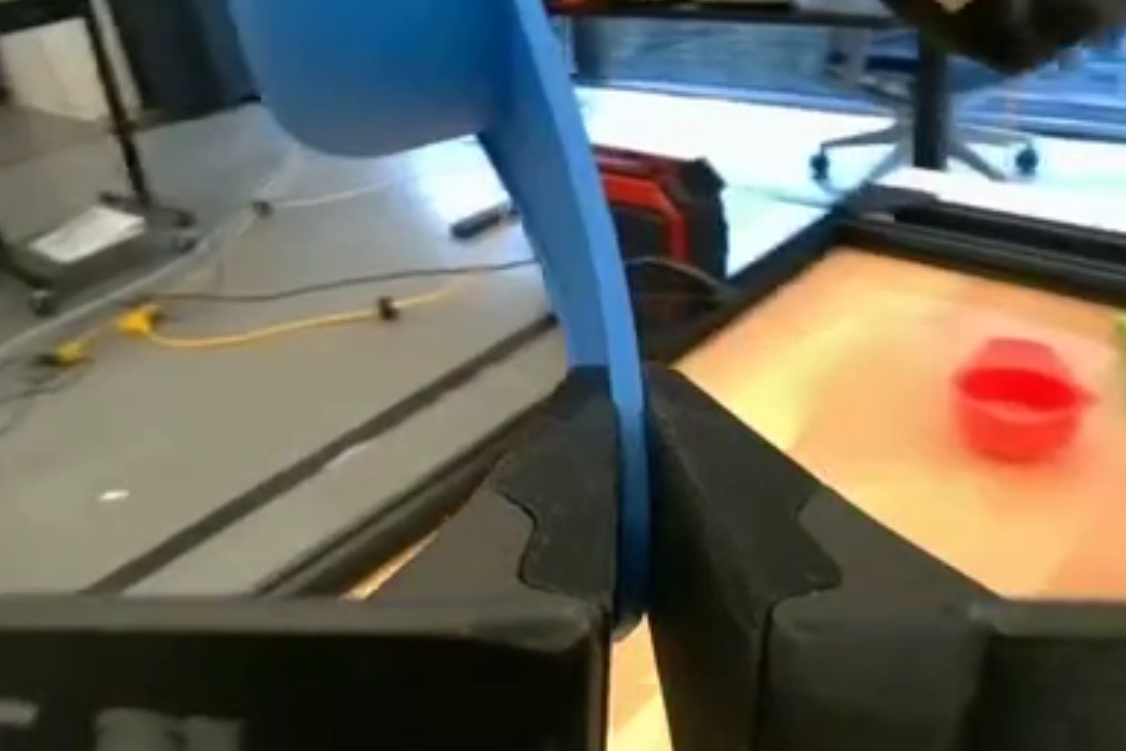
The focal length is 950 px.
Prompt: Does the red cup measure wider than 90 millimetres across? Return JSON.
Response: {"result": false}

Prompt: Estimate depth: the red cup. In millimeters, please. A rough figure will do. Return JSON.
Response: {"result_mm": 488}

